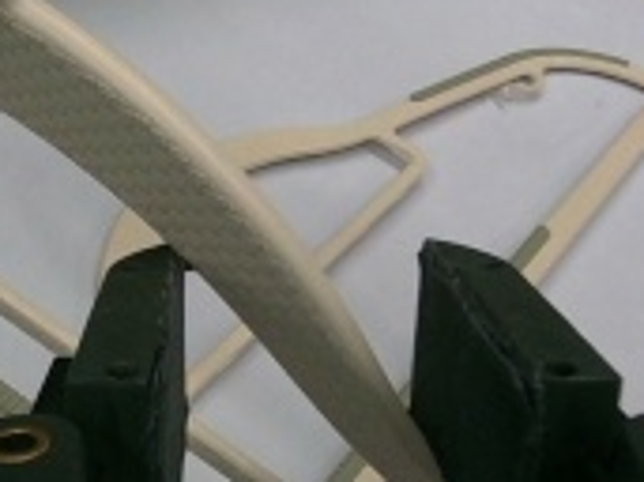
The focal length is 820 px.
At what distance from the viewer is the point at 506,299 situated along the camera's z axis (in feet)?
0.302

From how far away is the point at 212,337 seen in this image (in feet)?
0.825

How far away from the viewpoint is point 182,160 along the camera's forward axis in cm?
8.6

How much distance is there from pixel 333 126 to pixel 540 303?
24.4 centimetres

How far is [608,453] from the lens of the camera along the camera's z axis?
3.02 inches

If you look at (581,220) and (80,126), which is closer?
(80,126)

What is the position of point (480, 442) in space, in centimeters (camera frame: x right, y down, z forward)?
(1.6, 2.1, 8.7)

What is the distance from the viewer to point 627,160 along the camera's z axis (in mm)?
343

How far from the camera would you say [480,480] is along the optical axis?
87mm

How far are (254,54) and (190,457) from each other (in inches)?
7.50

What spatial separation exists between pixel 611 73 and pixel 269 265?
0.332 m

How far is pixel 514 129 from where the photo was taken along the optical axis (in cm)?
35.0

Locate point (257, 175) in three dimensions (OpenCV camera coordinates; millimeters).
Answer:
(-25, -24, 303)

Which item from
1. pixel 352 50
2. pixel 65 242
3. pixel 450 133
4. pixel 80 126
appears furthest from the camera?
pixel 352 50

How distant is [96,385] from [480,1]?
375mm

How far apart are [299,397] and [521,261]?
3.84 inches

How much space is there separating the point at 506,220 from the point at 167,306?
0.786 ft

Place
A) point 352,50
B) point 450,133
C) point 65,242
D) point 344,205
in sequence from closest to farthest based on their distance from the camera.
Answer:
1. point 65,242
2. point 344,205
3. point 450,133
4. point 352,50

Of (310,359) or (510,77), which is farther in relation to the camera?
(510,77)

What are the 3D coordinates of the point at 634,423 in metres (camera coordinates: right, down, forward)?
(0.028, 0.016, 0.076)

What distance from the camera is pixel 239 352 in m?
0.248

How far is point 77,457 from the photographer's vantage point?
2.57 inches

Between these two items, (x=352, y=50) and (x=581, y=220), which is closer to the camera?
(x=581, y=220)
